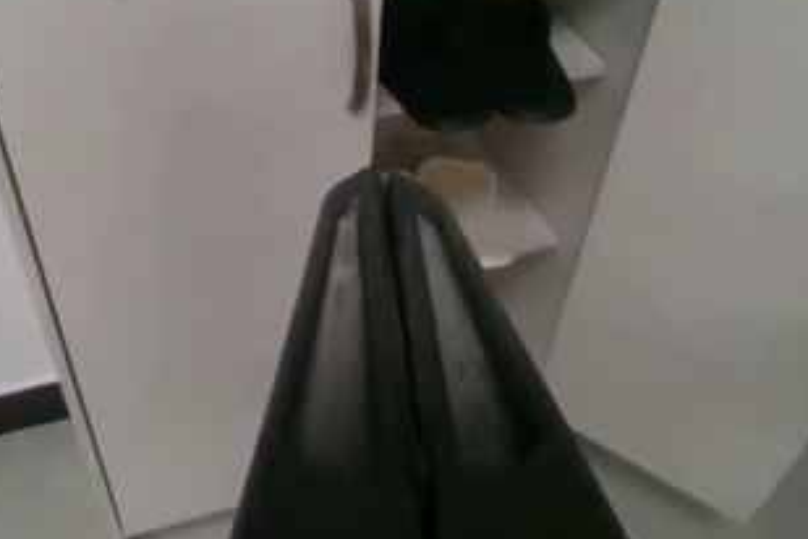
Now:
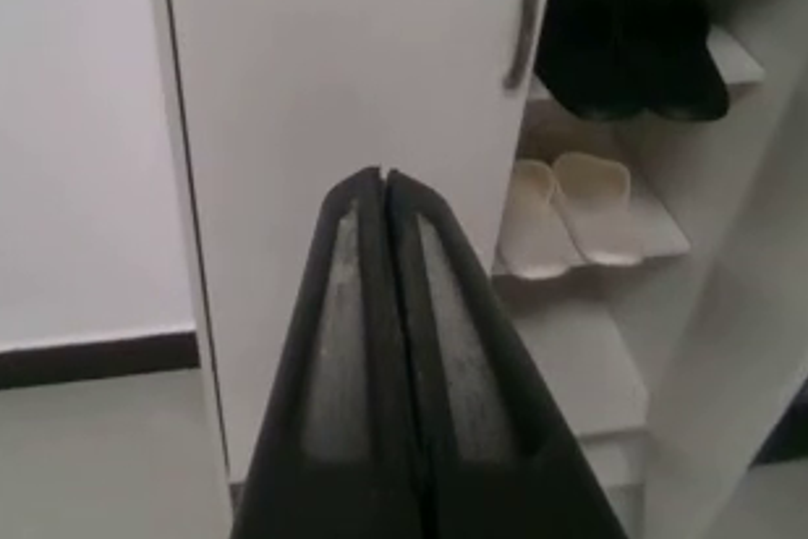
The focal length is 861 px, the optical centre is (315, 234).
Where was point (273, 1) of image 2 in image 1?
[90, 45]
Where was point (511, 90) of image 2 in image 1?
[356, 112]
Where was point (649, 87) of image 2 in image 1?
[497, 92]
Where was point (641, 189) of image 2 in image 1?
[507, 187]
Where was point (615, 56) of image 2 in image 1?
[462, 62]
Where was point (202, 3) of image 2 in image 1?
[12, 55]
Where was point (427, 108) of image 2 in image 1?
[273, 138]
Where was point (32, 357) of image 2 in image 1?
out of view
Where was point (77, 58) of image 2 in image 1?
out of view
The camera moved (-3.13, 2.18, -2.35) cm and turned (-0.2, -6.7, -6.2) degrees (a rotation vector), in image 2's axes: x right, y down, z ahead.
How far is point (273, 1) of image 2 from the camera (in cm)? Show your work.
Same point in image 1: (90, 45)
Lens distortion: small
Without the rotation = (90, 45) rotated by (0.2, 6.7, 6.2) degrees = (216, 29)
Shift in x = 216 - 273 = -57 px
Pixels from centre = 216 - 315 = -99 px
Depth = (focal length * move right - pixels from centre * move ahead) / shift = (861 * (-3.13) - (-99) * (-2.35)) / (-57) = (-2694.93 - 232.65) / (-57) = -2927.58 / (-57) = 51.4 cm
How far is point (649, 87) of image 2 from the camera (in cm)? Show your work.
Same point in image 1: (497, 92)
Lens distortion: small
Without the rotation = (497, 92) rotated by (0.2, 6.7, 6.2) degrees = (620, 111)
Shift in x = 620 - 649 = -29 px
Pixels from centre = 620 - 315 = 305 px
Depth = (focal length * move right - pixels from centre * move ahead) / shift = (861 * (-3.13) - 305 * (-2.35)) / (-29) = (-2694.93 - (-716.75)) / (-29) = -1978.18 / (-29) = 68.2 cm
